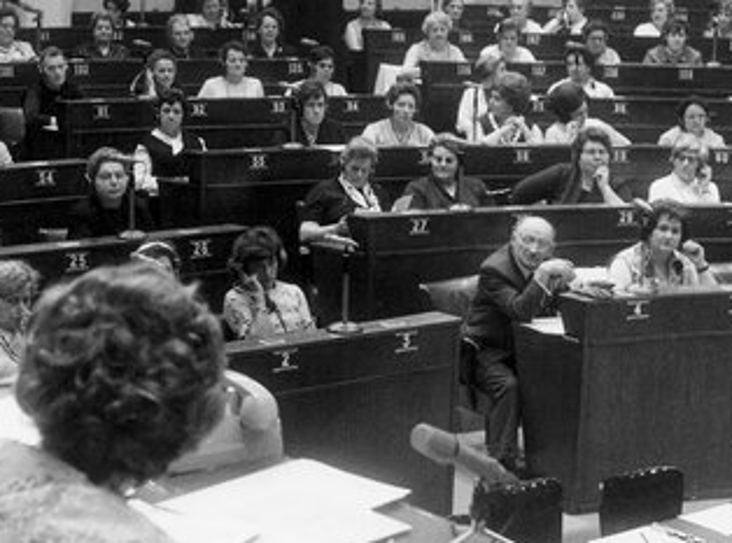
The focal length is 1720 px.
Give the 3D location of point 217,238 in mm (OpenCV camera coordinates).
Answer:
(-702, -155, 8148)

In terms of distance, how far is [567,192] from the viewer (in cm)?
964

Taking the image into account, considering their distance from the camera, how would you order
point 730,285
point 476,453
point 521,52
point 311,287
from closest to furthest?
point 476,453 < point 730,285 < point 311,287 < point 521,52

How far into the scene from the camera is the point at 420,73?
42.8 feet

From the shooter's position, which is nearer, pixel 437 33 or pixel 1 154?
pixel 1 154

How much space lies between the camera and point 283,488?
9.99 feet

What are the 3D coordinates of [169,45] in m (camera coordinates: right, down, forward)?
(-1.68, -1.93, 14.58)

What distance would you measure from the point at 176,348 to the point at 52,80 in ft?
30.5

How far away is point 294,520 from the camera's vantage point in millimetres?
2867

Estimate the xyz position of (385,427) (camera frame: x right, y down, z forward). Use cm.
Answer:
(7, 58, 647)

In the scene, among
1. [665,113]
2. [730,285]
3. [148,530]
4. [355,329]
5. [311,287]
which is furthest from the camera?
[665,113]

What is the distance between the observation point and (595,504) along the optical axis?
7.26m

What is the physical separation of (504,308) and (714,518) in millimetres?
3172

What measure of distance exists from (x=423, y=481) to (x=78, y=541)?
463 centimetres

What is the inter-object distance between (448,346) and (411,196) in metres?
2.82

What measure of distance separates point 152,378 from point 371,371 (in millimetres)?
4469

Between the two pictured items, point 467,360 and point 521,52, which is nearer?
point 467,360

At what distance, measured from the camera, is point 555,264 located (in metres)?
7.40

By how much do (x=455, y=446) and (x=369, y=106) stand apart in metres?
9.10

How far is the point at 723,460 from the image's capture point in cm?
747

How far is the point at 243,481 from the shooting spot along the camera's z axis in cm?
310

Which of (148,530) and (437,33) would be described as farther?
(437,33)

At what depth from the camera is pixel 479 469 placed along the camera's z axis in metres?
2.82
